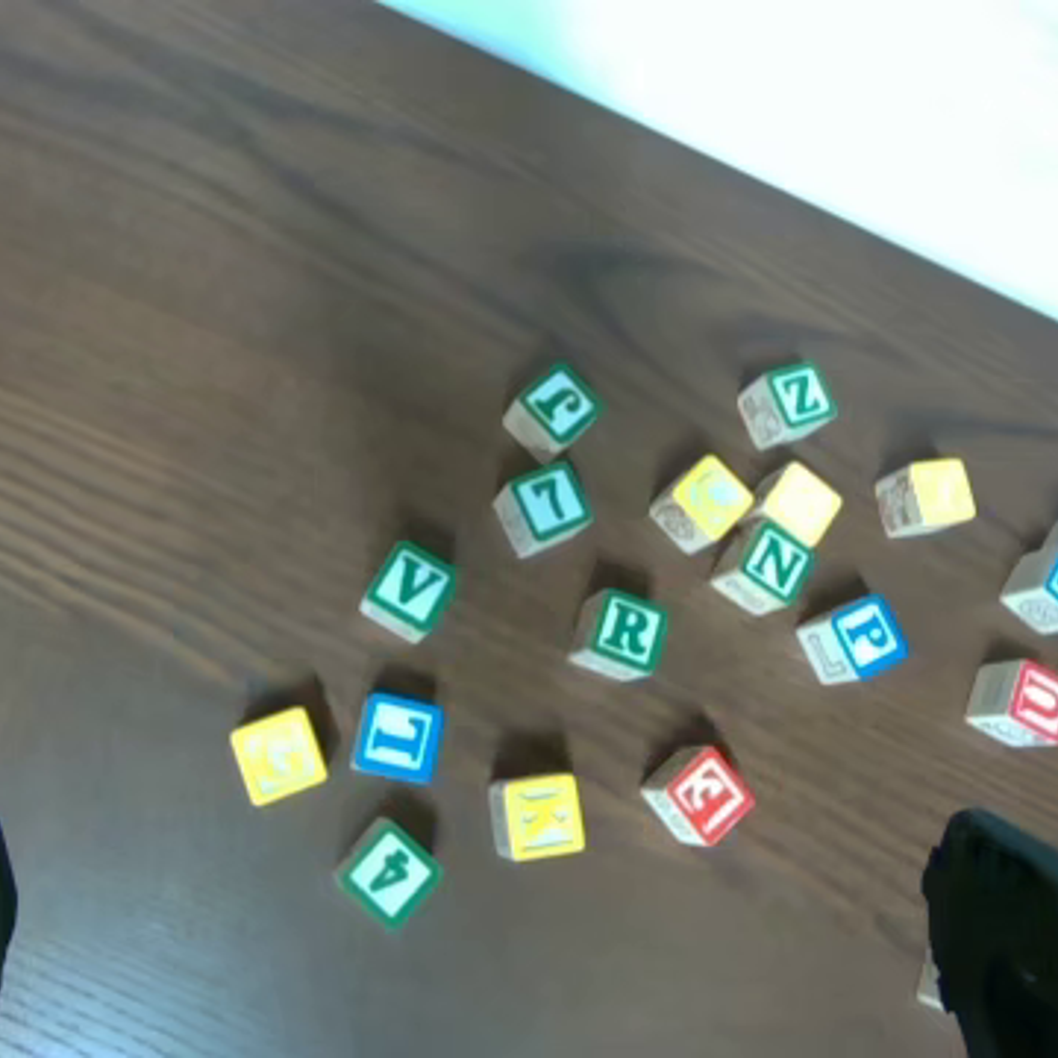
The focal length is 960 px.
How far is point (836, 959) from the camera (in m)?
0.420
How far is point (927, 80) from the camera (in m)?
0.432
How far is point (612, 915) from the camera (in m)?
0.407
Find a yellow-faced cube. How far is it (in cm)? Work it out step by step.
Location: (530, 803)
Edge pixels: (495, 823), (579, 812)
Size in the image = √((579 - 495)² + (823 - 812)²) = 85 px
Physical size ≈ 3.5 cm
Depth = focal length × physical size / size in the image = 960 × 3.5 / 85 = 39.5 cm
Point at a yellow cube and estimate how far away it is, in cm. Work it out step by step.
Location: (274, 745)
Edge pixels: (242, 769), (317, 742)
Size in the image = √((317 - 242)² + (769 - 742)²) = 80 px
Physical size ≈ 3.0 cm
Depth = focal length × physical size / size in the image = 960 × 3.0 / 80 = 36.0 cm
